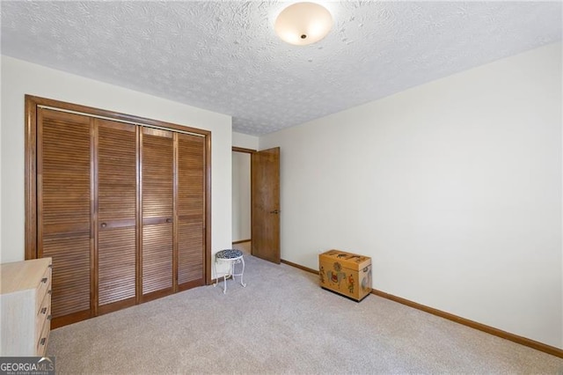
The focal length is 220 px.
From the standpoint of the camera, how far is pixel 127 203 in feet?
8.01

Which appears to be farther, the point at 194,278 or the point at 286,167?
the point at 286,167

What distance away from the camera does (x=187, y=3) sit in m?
1.32

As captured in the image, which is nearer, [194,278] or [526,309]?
[526,309]

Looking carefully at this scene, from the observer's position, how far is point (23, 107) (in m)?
1.92

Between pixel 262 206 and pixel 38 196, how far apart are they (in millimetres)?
2939

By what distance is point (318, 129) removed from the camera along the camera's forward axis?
3.48 meters

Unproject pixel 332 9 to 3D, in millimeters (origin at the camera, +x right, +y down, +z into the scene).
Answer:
(316, -1095, 1361)

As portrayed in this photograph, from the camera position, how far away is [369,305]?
251 centimetres

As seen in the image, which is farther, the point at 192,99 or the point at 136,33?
the point at 192,99

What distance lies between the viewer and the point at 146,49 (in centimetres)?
175

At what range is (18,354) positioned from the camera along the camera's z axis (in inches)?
52.4

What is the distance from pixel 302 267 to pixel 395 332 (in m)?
1.80

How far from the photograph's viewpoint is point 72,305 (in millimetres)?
2133

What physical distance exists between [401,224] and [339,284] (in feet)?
3.38

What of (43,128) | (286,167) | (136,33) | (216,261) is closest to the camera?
(136,33)

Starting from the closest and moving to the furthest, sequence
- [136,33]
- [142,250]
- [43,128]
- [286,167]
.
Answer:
[136,33] < [43,128] < [142,250] < [286,167]

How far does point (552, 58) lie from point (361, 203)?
6.61 feet

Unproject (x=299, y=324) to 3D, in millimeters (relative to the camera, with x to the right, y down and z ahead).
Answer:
(175, 1329, 2152)

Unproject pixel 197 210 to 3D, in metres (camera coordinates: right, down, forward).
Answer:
(-1.13, 0.31, 2.98)

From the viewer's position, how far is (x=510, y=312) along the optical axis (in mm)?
1905

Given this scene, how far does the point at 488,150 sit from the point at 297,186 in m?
2.44

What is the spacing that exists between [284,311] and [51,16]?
3.02 metres
